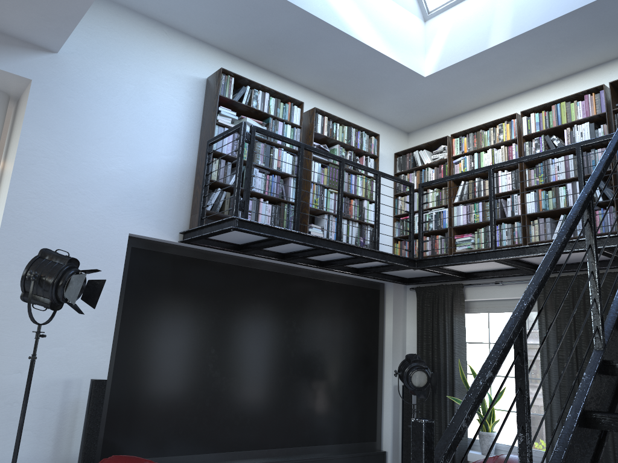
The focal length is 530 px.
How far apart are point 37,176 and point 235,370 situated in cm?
252

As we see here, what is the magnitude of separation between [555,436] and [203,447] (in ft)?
10.6

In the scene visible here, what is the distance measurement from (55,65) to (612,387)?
452 centimetres

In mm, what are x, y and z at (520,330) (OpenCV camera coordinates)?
(640, 364, 1618)

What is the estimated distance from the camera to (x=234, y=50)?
18.4ft

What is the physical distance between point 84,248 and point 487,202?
409 centimetres

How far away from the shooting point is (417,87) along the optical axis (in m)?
6.12

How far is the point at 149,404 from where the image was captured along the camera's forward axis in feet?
15.2

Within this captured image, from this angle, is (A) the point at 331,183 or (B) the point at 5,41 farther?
(A) the point at 331,183

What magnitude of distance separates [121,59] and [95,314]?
7.52 feet

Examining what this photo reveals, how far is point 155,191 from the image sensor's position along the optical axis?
16.0 ft

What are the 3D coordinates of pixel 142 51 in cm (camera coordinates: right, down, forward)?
(-156, -149, 503)

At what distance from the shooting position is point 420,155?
677 centimetres

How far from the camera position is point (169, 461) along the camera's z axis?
4.65m

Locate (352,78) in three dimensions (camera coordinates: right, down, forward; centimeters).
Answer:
(49, -149, 601)

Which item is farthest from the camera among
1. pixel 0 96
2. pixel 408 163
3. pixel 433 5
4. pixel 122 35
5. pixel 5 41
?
pixel 408 163

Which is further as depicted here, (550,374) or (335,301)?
(335,301)

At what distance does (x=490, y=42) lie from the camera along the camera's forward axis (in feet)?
17.4

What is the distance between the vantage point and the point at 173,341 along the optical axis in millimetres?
4862

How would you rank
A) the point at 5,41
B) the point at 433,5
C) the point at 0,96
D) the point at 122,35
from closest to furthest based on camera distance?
the point at 5,41, the point at 0,96, the point at 122,35, the point at 433,5

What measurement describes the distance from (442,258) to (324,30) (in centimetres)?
253

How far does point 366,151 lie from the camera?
6.33 metres
